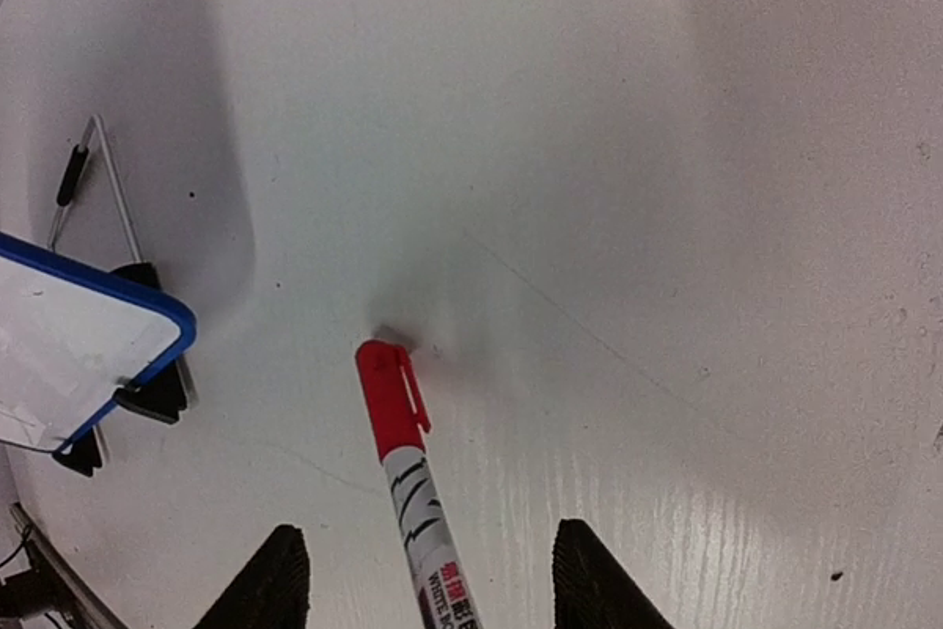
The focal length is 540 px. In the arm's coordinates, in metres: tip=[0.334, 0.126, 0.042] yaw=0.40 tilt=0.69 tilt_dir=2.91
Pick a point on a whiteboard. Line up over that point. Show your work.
Whiteboard: pixel (19, 327)
Spot straight below the gripper: (545, 456)
Gap right in the picture ≈ -0.164 m
Gap up in the picture ≈ 0.027 m
Picture right, in the arm's axes = (cos(yaw), sin(yaw)) = (cos(0.40), sin(0.40)) = (0.921, 0.389)
Picture up, in the arm's axes = (-sin(yaw), cos(yaw)) = (-0.389, 0.921)
Move = gap right × picture right + gap up × picture up = -0.164 × (0.921, 0.389) + 0.027 × (-0.389, 0.921) = (-0.162, -0.039) m
New position = tip + move = (0.334, 0.126) + (-0.162, -0.039) = (0.172, 0.087) m
Length of the move = √((-0.162)² + (-0.039)²) = 0.167 m
Lined up before moving (within 0.02 m)? 0.167 ≥ 0.02, so no
